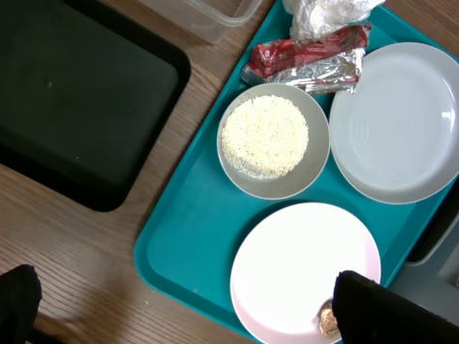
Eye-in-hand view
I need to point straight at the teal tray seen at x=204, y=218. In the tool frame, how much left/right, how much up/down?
Right 0.8 inches / down 5.5 inches
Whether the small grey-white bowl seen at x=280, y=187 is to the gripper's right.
Yes
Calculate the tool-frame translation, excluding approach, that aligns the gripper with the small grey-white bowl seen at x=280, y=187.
Right 4.2 inches / down 3.9 inches
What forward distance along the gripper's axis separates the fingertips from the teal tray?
9.4 inches
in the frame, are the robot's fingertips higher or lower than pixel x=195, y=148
Lower
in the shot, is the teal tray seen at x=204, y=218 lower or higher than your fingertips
Higher
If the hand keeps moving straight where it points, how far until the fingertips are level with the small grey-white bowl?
9.5 inches
